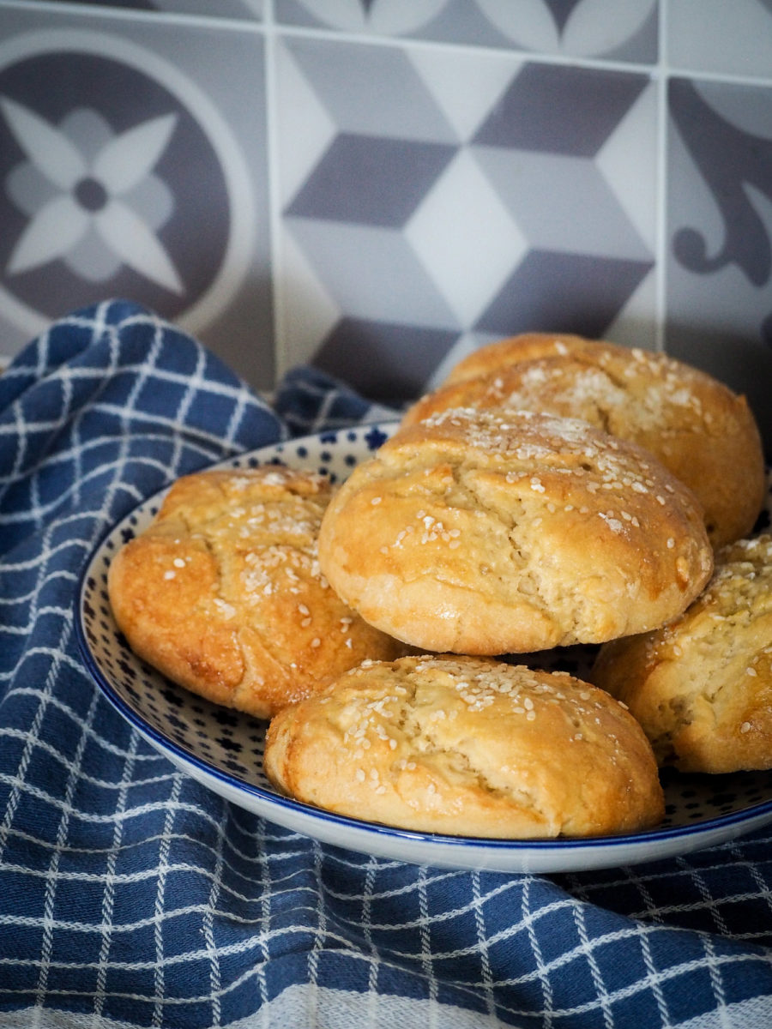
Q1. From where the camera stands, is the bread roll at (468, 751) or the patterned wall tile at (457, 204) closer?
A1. the bread roll

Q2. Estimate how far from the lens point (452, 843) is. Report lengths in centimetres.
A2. 39.4 cm

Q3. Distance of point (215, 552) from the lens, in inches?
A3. 19.3 in

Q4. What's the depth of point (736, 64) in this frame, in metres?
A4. 0.619 m

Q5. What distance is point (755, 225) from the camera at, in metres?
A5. 0.644 m

